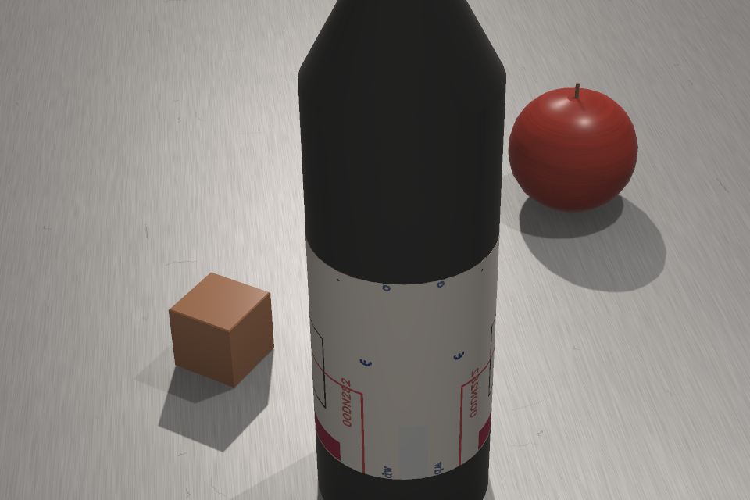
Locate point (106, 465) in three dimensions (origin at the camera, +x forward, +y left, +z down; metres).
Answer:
(0.743, 0.140, 0.112)

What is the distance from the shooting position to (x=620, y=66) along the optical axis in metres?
1.096

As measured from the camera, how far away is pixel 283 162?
3.238ft

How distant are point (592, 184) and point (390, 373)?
29.9 centimetres

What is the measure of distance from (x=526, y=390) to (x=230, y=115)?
0.364m

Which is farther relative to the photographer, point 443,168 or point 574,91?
point 574,91

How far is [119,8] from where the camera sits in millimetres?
1192

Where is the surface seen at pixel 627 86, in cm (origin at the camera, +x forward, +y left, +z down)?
(107.0, -19.0, -12.3)

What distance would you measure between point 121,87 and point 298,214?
226mm

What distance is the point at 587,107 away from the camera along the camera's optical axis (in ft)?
2.927

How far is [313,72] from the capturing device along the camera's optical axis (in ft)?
1.913

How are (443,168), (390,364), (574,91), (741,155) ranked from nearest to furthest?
(443,168)
(390,364)
(574,91)
(741,155)

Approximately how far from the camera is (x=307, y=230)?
0.632m

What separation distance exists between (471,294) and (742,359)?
0.248 m

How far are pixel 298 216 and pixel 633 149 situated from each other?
0.723ft

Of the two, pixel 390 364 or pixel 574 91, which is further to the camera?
pixel 574 91

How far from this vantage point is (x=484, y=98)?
57.6 cm

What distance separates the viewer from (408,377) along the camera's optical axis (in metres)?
0.638

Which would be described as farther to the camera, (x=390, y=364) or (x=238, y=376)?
(x=238, y=376)

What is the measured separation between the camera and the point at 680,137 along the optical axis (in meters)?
1.007

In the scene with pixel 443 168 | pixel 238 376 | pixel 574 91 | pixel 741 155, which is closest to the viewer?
pixel 443 168

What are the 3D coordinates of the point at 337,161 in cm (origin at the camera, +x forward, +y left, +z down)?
(58.4, 1.5, -3.6)

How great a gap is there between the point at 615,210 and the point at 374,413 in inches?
13.23
